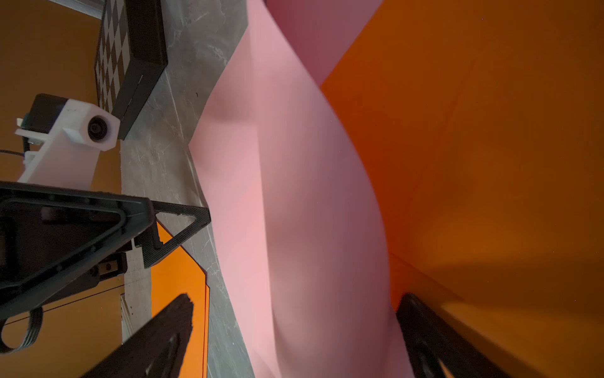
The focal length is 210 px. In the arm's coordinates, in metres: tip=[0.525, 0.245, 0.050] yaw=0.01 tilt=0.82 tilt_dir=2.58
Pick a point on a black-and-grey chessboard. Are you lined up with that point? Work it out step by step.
Black-and-grey chessboard: pixel (127, 59)
Where the gripper would land if lowered straight down: (339, 275)
Offset right in the image ≈ -0.281 m
Offset up in the image ≈ 0.185 m
Image right, in the arm's axes = (cos(yaw), sin(yaw)) = (cos(0.01), sin(0.01)) = (1.000, 0.010)
Image up, in the arm's axes = (-sin(yaw), cos(yaw)) = (-0.010, 1.000)
Move = offset right × image right + offset up × image up = -0.281 × (1.000, 0.010) + 0.185 × (-0.010, 1.000) = (-0.283, 0.182) m
New position = tip + move = (0.525, 0.245) + (-0.283, 0.182) = (0.242, 0.427) m
Length of the move = √((-0.283)² + 0.182²) = 0.336 m
Lined up (within 0.02 m)? 0.336 ≥ 0.02, so no
